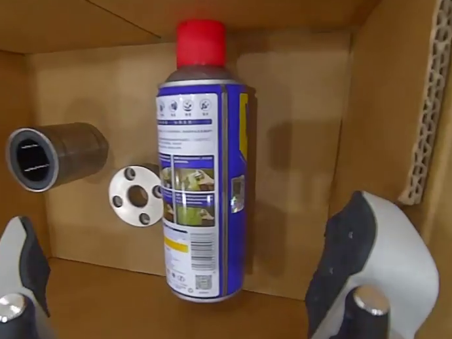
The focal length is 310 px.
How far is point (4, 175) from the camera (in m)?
0.288
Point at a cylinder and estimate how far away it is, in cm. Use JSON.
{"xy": [54, 157], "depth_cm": 23.1}
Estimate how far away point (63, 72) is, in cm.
28.2
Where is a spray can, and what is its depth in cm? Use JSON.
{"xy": [202, 176], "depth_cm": 20.3}
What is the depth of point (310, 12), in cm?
17.1
